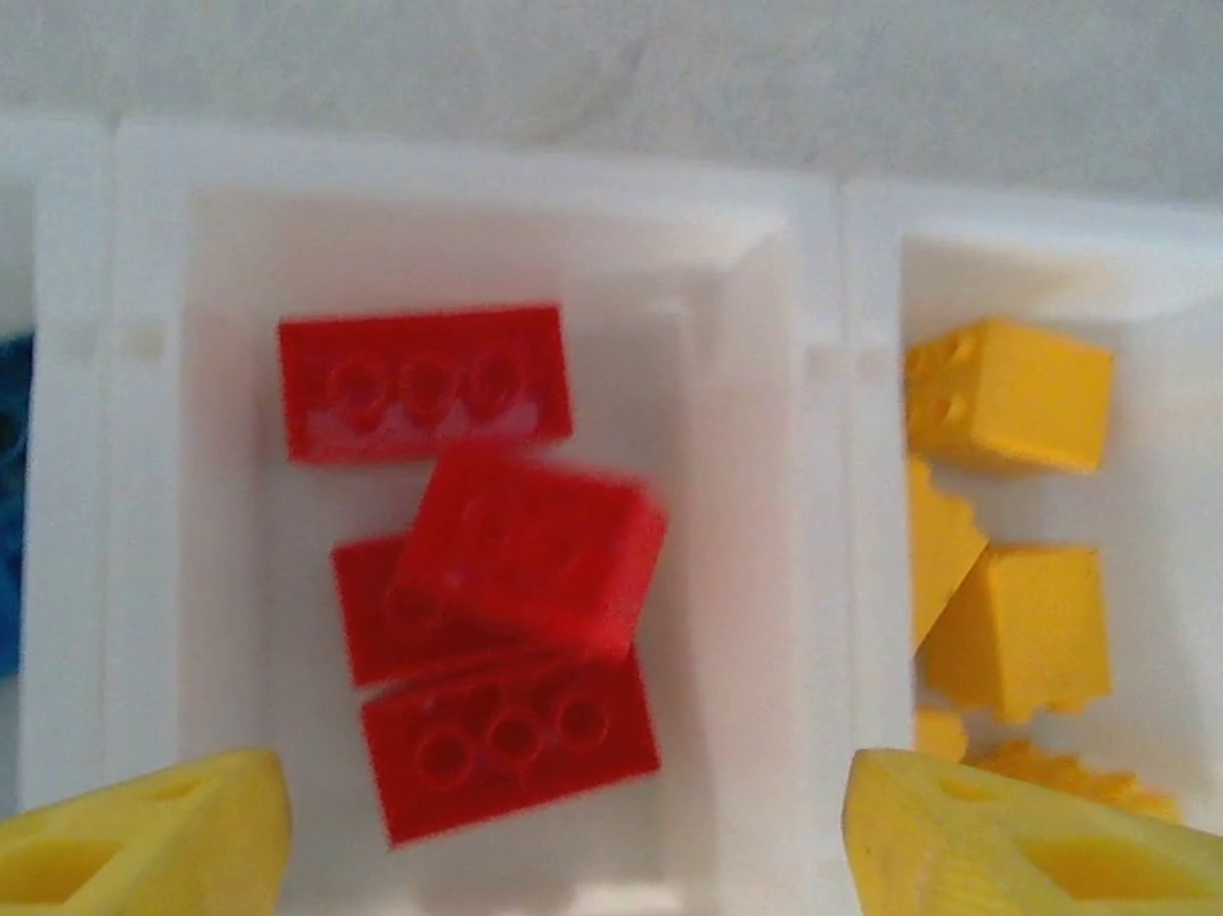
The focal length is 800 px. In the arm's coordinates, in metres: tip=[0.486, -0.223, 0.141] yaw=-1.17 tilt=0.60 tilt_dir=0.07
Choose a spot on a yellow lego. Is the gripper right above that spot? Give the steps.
Yellow lego: pixel (1008, 397)
Spot straight below the gripper: (479, 689)
Error right in the picture ≈ 0.130 m
Error up in the picture ≈ 0.068 m
Picture right, in the arm's axes = (cos(yaw), sin(yaw)) = (cos(-1.17), sin(-1.17)) = (0.390, -0.921)
Picture up, in the arm's axes = (-sin(yaw), cos(yaw)) = (0.921, 0.390)
Move = error right · picture right + error up · picture up = 0.130 · (0.390, -0.921) + 0.068 · (0.921, 0.390) = (0.113, -0.093) m
Goal = tip + move = (0.486, -0.223) + (0.113, -0.093) = (0.599, -0.316) m
Length of the move = √(0.113² + (-0.093)²) = 0.146 m
Lined up (within 0.02 m)? 0.146 ≥ 0.02, so no
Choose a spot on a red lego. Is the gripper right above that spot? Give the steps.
Red lego: pixel (389, 387)
Spot straight below the gripper: (479, 689)
Error right in the picture ≈ -0.020 m
Error up in the picture ≈ 0.067 m
Picture right, in the arm's axes = (cos(yaw), sin(yaw)) = (cos(-1.17), sin(-1.17)) = (0.390, -0.921)
Picture up, in the arm's axes = (-sin(yaw), cos(yaw)) = (0.921, 0.390)
Move = error right · picture right + error up · picture up = -0.020 · (0.390, -0.921) + 0.067 · (0.921, 0.390) = (0.054, 0.045) m
Goal = tip + move = (0.486, -0.223) + (0.054, 0.045) = (0.540, -0.178) m
Length of the move = √(0.054² + 0.045²) = 0.070 m
Lined up (within 0.02 m)? 0.070 ≥ 0.02, so no
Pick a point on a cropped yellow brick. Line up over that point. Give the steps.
Cropped yellow brick: pixel (1016, 650)
Spot straight below the gripper: (479, 689)
Error right in the picture ≈ 0.130 m
Error up in the picture ≈ 0.005 m
Picture right, in the arm's axes = (cos(yaw), sin(yaw)) = (cos(-1.17), sin(-1.17)) = (0.390, -0.921)
Picture up, in the arm's axes = (-sin(yaw), cos(yaw)) = (0.921, 0.390)
Move = error right · picture right + error up · picture up = 0.130 · (0.390, -0.921) + 0.005 · (0.921, 0.390) = (0.055, -0.118) m
Goal = tip + move = (0.486, -0.223) + (0.055, -0.118) = (0.541, -0.341) m
Length of the move = √(0.055² + (-0.118)²) = 0.130 m
Lined up before the move (within 0.02 m)? 0.130 ≥ 0.02, so no
